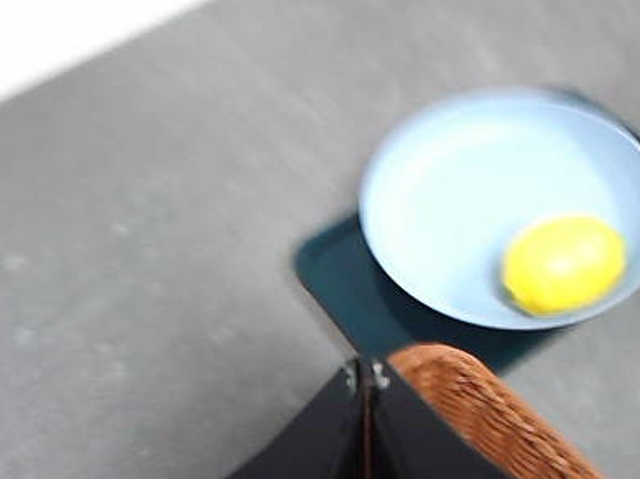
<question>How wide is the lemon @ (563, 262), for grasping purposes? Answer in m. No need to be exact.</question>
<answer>0.08 m</answer>
